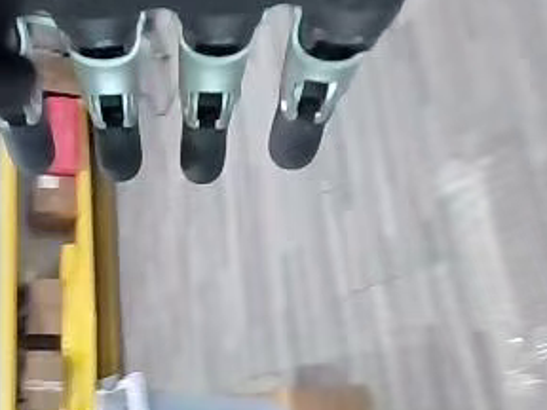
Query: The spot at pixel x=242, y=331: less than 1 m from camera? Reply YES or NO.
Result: NO
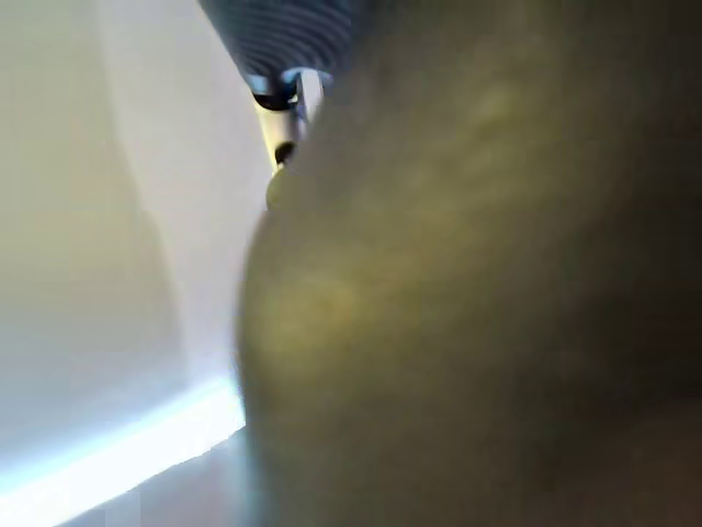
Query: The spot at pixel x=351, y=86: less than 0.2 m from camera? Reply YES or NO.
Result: YES
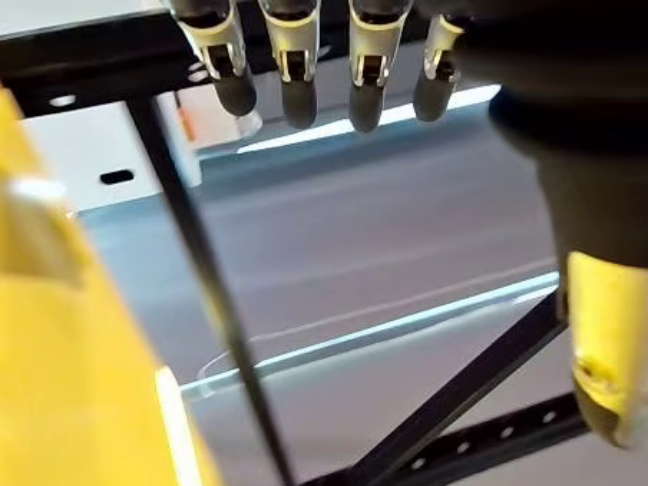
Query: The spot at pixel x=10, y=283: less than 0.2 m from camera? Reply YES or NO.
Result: YES
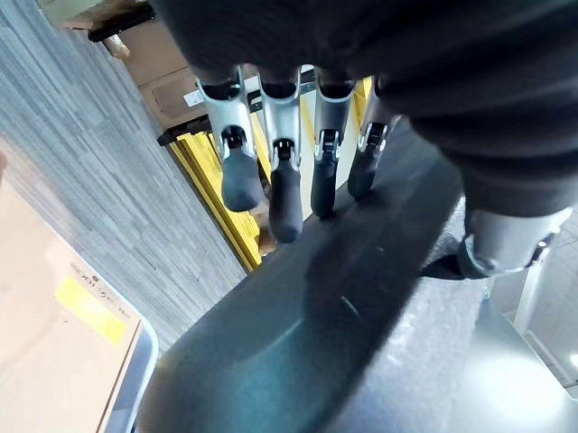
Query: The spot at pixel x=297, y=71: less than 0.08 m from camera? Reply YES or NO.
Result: NO
